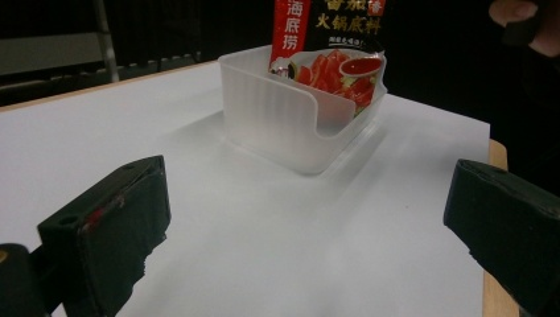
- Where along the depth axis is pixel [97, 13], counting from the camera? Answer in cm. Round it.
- 151 centimeters
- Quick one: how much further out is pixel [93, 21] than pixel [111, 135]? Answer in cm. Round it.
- 127 centimeters
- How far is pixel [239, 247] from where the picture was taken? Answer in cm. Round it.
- 22 centimeters
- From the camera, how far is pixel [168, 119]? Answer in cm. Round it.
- 37 centimeters
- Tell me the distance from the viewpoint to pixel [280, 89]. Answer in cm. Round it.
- 26 centimeters
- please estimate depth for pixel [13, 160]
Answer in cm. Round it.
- 27 centimeters
